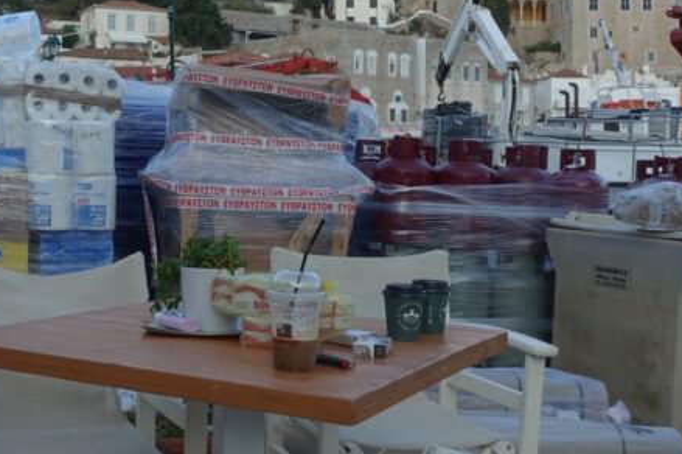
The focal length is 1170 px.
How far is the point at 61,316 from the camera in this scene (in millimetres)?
3002

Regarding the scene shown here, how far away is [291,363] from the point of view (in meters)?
2.28

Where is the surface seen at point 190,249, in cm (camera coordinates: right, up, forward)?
(-35, -5, 272)

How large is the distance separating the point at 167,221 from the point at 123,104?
47.6 inches

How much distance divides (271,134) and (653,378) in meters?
1.98

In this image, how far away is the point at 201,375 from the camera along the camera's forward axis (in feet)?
7.12

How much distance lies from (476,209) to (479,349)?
122 inches

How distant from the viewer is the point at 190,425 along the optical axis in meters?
2.75

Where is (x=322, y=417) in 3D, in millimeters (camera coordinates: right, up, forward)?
(-35, -327, 2049)

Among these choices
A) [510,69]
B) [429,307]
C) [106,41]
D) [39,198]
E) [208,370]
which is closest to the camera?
[208,370]

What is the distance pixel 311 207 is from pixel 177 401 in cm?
213

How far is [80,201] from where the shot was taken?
5.19 m

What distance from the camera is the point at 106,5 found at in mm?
63513

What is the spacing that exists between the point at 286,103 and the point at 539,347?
9.35 feet

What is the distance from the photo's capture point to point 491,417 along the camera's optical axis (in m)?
4.38

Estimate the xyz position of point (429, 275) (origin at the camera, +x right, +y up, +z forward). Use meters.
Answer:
(0.26, -0.15, 3.65)

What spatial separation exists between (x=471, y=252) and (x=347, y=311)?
329 centimetres

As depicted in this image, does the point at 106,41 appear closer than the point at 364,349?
No

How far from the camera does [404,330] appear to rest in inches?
109

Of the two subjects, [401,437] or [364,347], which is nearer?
[364,347]

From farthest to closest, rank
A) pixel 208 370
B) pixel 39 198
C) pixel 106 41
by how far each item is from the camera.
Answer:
pixel 106 41 > pixel 39 198 > pixel 208 370

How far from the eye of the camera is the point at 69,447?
113 inches

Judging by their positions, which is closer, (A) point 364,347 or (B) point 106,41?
(A) point 364,347
